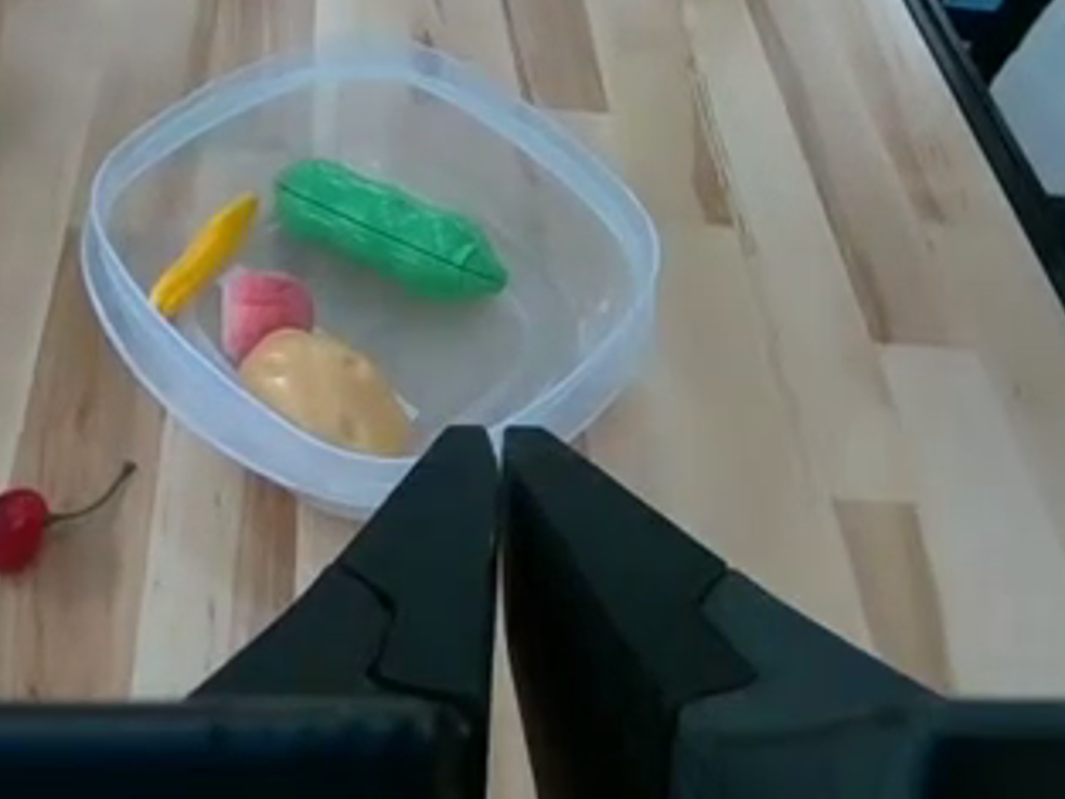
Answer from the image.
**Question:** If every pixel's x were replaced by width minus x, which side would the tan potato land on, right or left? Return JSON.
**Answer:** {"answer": "right"}

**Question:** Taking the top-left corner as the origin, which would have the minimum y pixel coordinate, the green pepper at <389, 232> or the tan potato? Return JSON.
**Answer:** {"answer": "the green pepper"}

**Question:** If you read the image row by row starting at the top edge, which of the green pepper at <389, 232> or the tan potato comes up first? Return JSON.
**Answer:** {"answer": "the green pepper"}

